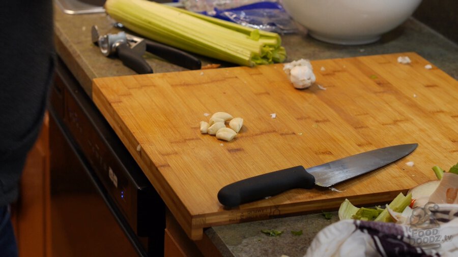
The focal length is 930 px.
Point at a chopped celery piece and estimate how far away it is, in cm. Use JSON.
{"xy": [395, 207], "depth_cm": 123.6}
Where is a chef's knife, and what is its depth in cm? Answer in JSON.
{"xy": [311, 175], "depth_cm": 129.5}
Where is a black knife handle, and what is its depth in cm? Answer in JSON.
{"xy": [264, 186], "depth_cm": 125.9}
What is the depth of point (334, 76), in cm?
169.4
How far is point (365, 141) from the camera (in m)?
1.456
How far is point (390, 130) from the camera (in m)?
1.500
